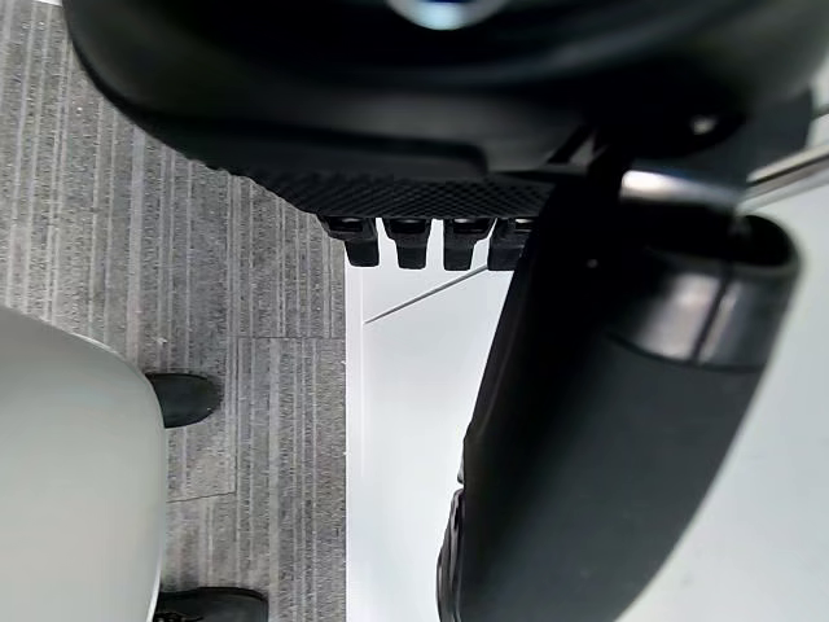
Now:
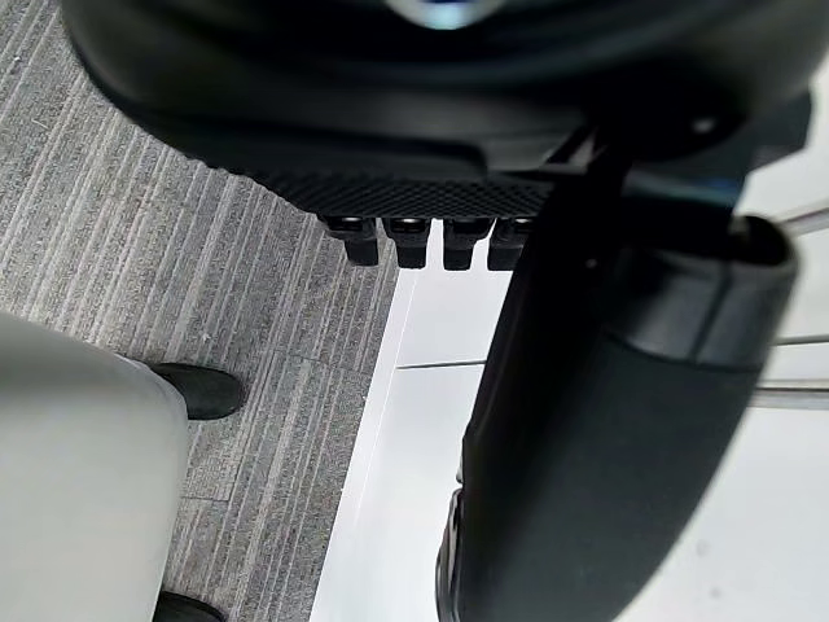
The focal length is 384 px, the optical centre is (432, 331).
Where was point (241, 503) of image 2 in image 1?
[249, 490]
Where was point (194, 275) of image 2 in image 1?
[129, 281]
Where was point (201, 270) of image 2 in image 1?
[134, 274]
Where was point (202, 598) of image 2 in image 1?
[238, 584]
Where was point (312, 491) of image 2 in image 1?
[317, 462]
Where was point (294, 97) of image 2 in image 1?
on the gripper
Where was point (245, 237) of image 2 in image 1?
[170, 228]
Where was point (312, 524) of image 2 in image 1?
[325, 491]
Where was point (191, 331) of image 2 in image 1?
[144, 339]
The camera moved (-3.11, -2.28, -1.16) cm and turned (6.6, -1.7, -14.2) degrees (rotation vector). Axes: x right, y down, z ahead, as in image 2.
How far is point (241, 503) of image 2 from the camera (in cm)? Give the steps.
Match in image 1: (249, 490)
Lens distortion: small
Corrected for the turn = (249, 490) rotated by (-6.6, 1.7, 14.2) degrees = (214, 490)
Parallax in x = 214 - 241 = -27 px
Pixels from centre = 214 - 432 = -218 px
Depth = (focal length * move right - pixels from centre * move ahead) / parallax = (384 * (-3.11) - (-218) * (-1.16)) / (-27) = (-1194.24 - 252.88) / (-27) = -1447.12 / (-27) = 53.6 cm
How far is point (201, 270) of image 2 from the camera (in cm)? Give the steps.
Match in image 1: (134, 274)
Lens distortion: small
Corrected for the turn = (134, 274) rotated by (-6.6, 1.7, 14.2) degrees = (174, 252)
Parallax in x = 174 - 201 = -27 px
Pixels from centre = 174 - 432 = -258 px
Depth = (focal length * move right - pixels from centre * move ahead) / parallax = (384 * (-3.11) - (-258) * (-1.16)) / (-27) = (-1194.24 - 299.28) / (-27) = -1493.52 / (-27) = 55.3 cm
